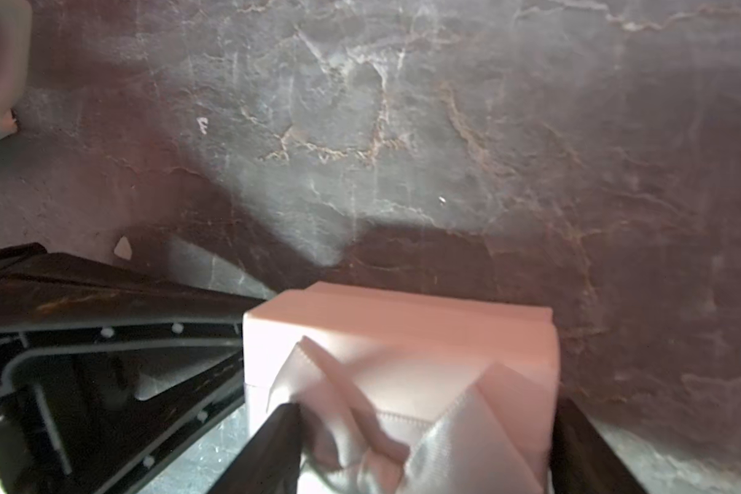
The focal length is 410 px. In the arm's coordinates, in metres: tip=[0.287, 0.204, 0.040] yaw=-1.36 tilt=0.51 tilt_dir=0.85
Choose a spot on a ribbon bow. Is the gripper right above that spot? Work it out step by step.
Ribbon bow: at (435, 446)
Going straight down, the gripper lands at: (420, 429)
Gap right in the image ≈ 0.007 m
Gap up in the image ≈ 0.005 m (measured in the arm's xy plane; from this camera angle, the point appears below the landing spot)
Image right, in the arm's axes = (cos(yaw), sin(yaw)) = (cos(-1.36), sin(-1.36)) = (0.209, -0.978)
Image up, in the arm's axes = (-sin(yaw), cos(yaw)) = (0.978, 0.209)
Move = gap right × image right + gap up × image up = 0.007 × (0.209, -0.978) + 0.005 × (0.978, 0.209) = (0.006, -0.006) m
Goal = tip + move = (0.287, 0.204) + (0.006, -0.006) = (0.293, 0.198) m
Length of the move = √(0.006² + (-0.006)²) = 0.008 m
Lined up (within 0.02 m)? 0.008 < 0.02, so yes
